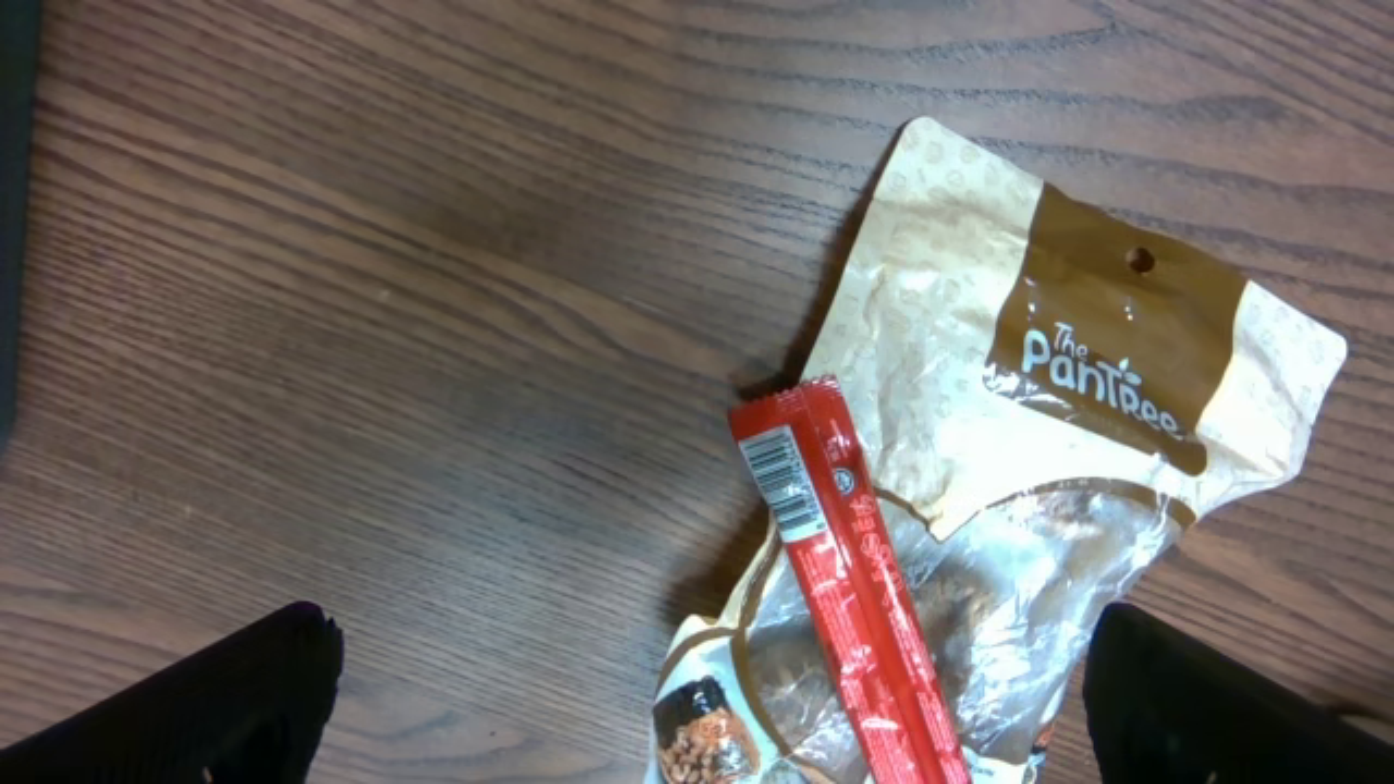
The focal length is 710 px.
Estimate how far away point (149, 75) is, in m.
0.19
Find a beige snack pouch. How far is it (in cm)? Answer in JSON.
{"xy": [1085, 380], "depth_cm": 19.2}
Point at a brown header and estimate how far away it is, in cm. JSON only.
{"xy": [1116, 319], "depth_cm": 19.3}
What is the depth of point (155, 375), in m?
0.22
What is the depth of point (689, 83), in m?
0.19
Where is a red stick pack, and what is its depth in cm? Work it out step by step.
Position in the image: (796, 436)
Opposite edges: (810, 612), (901, 576)
Size in the image = sqrt((901 - 810)^2 + (612 - 576)^2) = 98 px
True size ≈ 2.8 cm
Depth = focal length * true size / size in the image = 710 * 2.8 / 98 = 20.3 cm
